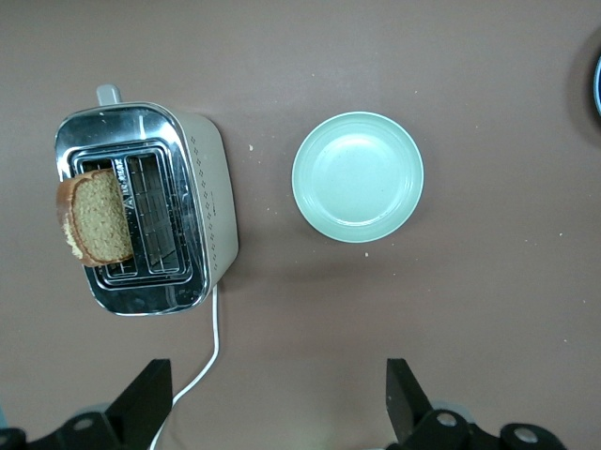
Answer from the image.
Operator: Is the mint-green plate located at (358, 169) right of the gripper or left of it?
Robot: right
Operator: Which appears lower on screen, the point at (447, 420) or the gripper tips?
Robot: the point at (447, 420)
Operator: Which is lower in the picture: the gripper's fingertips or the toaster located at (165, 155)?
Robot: the gripper's fingertips
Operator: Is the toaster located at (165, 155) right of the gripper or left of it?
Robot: left
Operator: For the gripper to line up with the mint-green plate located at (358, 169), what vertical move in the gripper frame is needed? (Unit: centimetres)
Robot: up: 12.0 cm
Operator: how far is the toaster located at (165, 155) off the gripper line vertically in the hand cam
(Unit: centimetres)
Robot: up: 12.3 cm
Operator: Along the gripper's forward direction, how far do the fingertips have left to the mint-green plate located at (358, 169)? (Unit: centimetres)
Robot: approx. 41.3 cm
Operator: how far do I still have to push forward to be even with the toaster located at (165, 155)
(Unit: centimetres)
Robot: approx. 24.6 cm
